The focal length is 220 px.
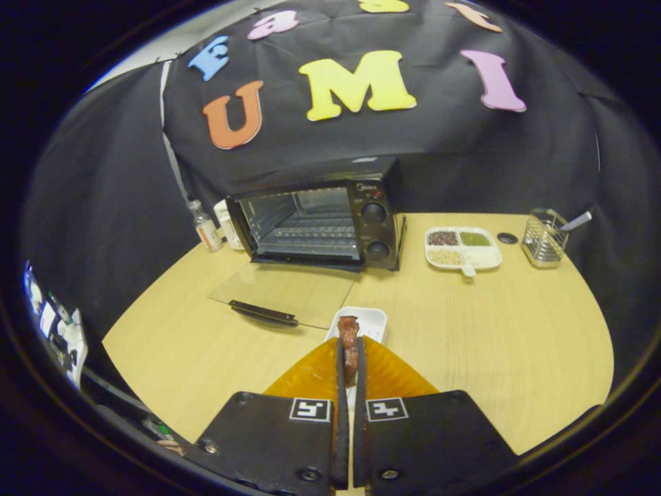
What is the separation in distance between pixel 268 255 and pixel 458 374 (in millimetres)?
452

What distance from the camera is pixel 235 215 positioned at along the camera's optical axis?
448 millimetres

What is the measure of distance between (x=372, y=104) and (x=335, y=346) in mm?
704

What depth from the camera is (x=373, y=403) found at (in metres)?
0.063

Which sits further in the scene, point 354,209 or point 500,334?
point 354,209

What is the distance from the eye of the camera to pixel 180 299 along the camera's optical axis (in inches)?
17.62

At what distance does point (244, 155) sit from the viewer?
72.8cm

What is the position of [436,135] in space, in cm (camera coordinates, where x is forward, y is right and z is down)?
(51.4, 30.2, -38.5)

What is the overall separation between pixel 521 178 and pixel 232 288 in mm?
910

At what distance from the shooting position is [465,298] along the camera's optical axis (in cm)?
29.8

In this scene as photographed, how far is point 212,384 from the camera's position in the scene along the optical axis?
0.764 ft

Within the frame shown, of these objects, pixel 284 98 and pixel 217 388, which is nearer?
pixel 217 388

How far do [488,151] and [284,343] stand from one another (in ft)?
2.503

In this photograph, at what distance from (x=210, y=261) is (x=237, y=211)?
0.268 metres

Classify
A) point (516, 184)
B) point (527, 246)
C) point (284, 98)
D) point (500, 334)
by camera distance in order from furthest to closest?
point (284, 98)
point (516, 184)
point (527, 246)
point (500, 334)

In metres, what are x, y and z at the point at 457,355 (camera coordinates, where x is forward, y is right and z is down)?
(0.215, 0.158, 0.159)

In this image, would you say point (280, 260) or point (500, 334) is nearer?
point (500, 334)

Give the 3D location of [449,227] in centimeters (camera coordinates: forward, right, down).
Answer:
(46.3, 27.6, -5.6)

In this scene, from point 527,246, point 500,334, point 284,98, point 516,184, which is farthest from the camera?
point 284,98

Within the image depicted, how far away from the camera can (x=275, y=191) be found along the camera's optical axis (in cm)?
38.0

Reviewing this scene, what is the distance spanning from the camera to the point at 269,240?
20.30 inches

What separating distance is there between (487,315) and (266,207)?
1.717 ft

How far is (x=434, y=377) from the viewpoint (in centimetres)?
20.0
